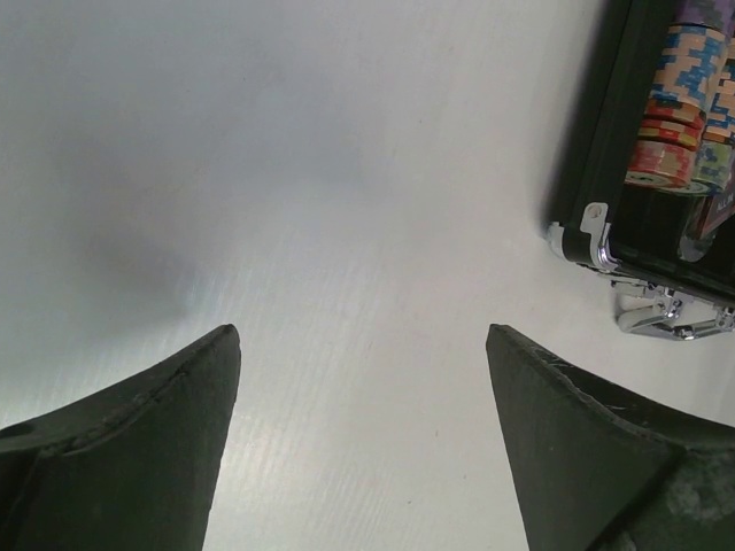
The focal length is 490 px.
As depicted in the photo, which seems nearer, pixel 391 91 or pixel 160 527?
pixel 160 527

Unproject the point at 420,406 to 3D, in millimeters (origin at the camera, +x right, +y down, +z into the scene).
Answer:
(25, 60, 226)

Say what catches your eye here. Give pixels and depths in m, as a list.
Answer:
- case [579,218]: 0.225 m

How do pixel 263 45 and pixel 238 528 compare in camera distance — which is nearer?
pixel 263 45

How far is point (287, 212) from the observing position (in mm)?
168

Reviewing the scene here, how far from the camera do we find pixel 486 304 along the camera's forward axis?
237 millimetres

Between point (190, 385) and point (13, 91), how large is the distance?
0.276ft

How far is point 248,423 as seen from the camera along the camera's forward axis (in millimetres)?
177

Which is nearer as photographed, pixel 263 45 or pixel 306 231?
pixel 263 45

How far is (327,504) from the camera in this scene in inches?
8.13

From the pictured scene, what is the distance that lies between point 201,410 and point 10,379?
60 millimetres

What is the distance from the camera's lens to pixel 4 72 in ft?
0.385

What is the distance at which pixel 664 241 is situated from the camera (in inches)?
10.99

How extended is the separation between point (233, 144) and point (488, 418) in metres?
0.189

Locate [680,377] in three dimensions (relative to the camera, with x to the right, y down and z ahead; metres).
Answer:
(0.253, 0.082, 0.394)

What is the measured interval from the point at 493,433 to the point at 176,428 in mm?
202

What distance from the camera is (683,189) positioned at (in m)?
0.269

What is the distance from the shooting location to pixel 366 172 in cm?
18.2
